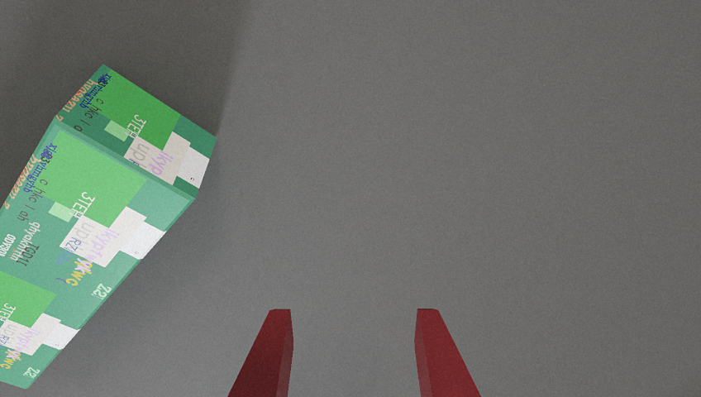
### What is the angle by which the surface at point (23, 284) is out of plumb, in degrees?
around 90 degrees

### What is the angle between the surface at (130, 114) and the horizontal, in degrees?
around 90 degrees

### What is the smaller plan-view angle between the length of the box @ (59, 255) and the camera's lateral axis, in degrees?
around 48 degrees

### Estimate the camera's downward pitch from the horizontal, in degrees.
around 51 degrees

